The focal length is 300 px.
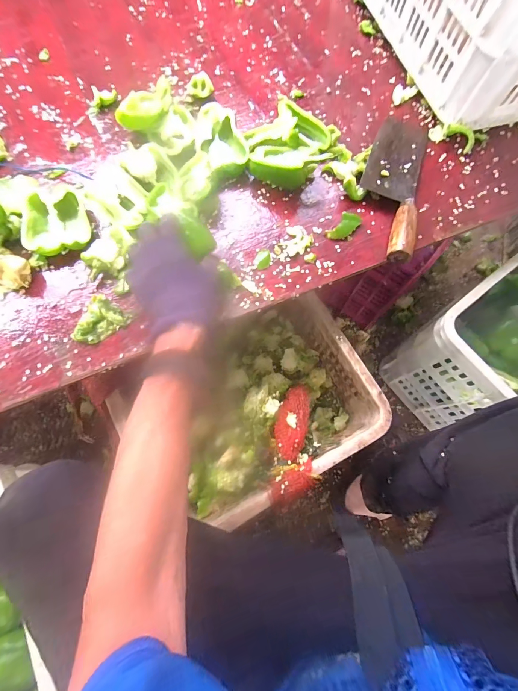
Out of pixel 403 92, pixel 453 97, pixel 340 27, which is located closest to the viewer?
pixel 453 97

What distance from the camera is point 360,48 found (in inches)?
20.89

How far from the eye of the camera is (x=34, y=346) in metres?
0.381

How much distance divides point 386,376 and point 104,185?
0.656m

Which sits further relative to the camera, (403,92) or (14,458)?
(14,458)

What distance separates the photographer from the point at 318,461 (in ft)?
1.345

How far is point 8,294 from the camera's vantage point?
1.319ft

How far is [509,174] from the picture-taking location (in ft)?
1.470

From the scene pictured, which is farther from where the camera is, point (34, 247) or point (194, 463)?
point (194, 463)

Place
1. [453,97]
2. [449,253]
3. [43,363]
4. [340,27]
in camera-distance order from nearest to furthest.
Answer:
[43,363] → [453,97] → [340,27] → [449,253]

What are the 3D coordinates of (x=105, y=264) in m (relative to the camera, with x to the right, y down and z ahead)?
(-0.203, -0.107, 0.396)

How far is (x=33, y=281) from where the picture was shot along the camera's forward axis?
0.408 m

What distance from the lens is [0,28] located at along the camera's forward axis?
577 mm

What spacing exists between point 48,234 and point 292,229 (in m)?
0.335

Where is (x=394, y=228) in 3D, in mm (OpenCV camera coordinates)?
(184, -159, 406)

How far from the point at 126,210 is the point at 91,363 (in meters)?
0.212

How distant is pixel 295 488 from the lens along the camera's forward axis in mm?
386

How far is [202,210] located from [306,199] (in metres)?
0.155

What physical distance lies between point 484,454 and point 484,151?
1.472 ft

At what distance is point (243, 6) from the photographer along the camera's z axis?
1.881 ft

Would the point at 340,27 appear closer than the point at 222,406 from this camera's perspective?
No

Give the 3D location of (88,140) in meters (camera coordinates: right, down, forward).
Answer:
(-0.275, -0.330, 0.483)

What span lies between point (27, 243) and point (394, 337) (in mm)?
741
